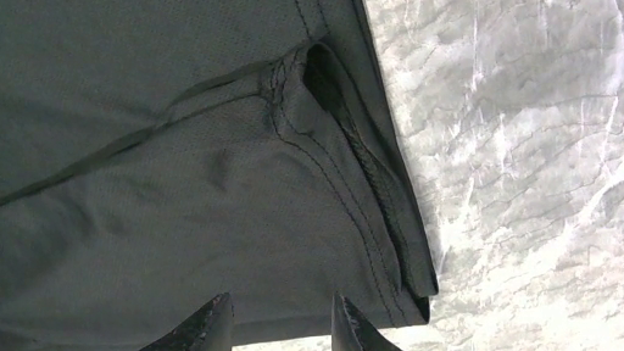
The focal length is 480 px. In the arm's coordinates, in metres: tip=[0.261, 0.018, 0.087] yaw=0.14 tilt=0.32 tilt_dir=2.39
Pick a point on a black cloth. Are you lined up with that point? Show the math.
Black cloth: pixel (139, 138)
Spot straight below the gripper: (322, 186)
Offset right in the image ≈ -0.083 m
Offset up in the image ≈ 0.017 m
Image right, in the arm's axes = (cos(yaw), sin(yaw)) = (cos(0.14), sin(0.14)) = (0.990, 0.140)
Image up, in the arm's axes = (-sin(yaw), cos(yaw)) = (-0.140, 0.990)
Move = offset right × image right + offset up × image up = -0.083 × (0.990, 0.140) + 0.017 × (-0.140, 0.990) = (-0.085, 0.005) m
New position = tip + move = (0.261, 0.018) + (-0.085, 0.005) = (0.176, 0.023) m
Distance to move = √((-0.085)² + 0.005²) = 0.085 m
Lined up (within 0.02 m)? 0.085 ≥ 0.02, so no
